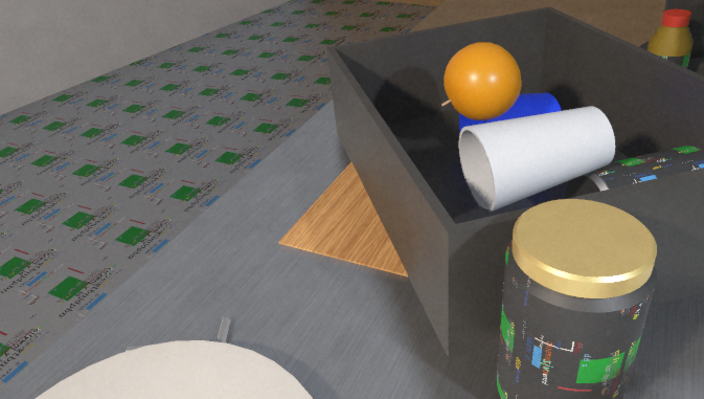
Please tell me the depth of the cup at (532, 154) as seen from the camera.

Roughly 439 mm from the viewpoint.

Could you estimate how far the jar at (572, 315) is from the camera?

Depth: 299 mm.

How far is point (644, 204) away from the jar at (572, 315)?

Roughly 135 mm in a straight line.

Range to point (248, 247)?

The depth is 563 mm.

Can you see whether point (430, 110) or point (341, 63) is farther from the camera?

I think point (430, 110).

